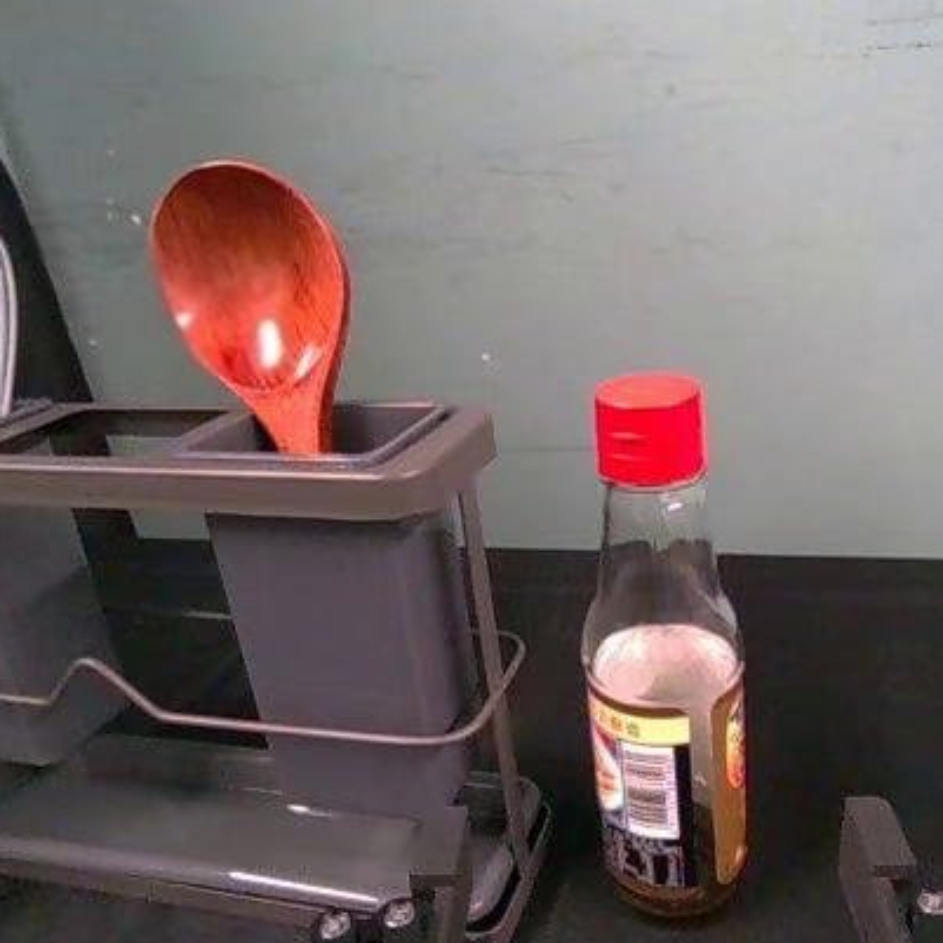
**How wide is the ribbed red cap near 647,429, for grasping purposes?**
My estimate is 2.8 cm.

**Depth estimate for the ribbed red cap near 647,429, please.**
23.2 cm.

